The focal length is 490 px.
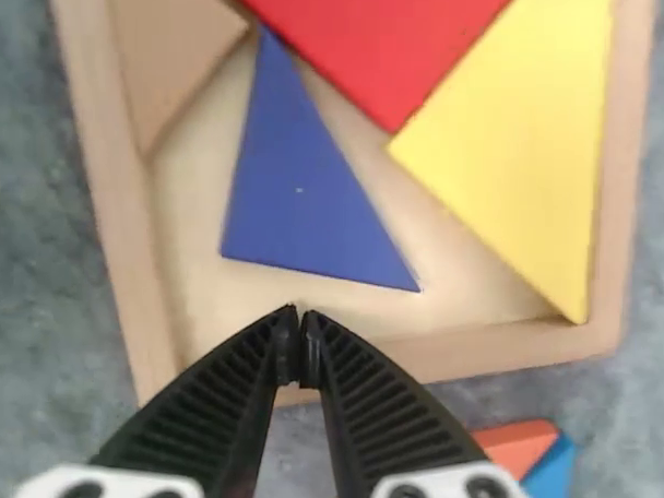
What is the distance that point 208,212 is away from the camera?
0.373 ft

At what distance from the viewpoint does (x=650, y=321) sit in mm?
139

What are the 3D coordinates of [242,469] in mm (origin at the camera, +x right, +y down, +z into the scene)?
(-15, 38, 87)

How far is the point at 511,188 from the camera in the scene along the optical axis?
0.368 ft

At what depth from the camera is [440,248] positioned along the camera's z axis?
123 millimetres

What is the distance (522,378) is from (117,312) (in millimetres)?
109

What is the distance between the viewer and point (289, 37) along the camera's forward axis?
0.321 ft

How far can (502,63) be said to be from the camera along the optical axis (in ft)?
0.34

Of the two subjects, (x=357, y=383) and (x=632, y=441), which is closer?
(x=357, y=383)

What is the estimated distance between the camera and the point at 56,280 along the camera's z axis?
115 mm

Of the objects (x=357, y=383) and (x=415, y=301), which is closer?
(x=357, y=383)

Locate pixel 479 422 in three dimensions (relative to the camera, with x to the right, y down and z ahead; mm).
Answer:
(42, 50, 142)

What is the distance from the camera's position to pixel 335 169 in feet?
0.36

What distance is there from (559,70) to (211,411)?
0.327 ft

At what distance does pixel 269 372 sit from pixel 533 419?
0.09 metres

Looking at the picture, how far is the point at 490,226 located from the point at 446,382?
48 millimetres

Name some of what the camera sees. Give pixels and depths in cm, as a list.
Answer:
- blue triangle [305, 190]: 11.1 cm
